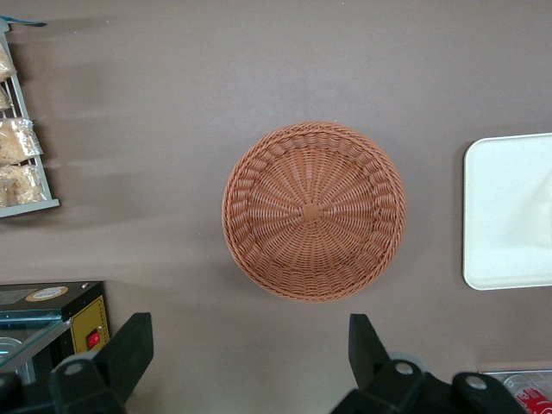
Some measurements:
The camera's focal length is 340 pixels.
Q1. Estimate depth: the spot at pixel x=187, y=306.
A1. The camera is 62.5 cm from the spot at pixel x=187, y=306.

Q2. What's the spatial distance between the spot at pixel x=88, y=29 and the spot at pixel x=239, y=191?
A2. roughly 36.7 cm

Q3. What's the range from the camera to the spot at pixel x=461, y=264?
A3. It's roughly 59.2 cm from the lens.

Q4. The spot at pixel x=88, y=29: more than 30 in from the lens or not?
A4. No

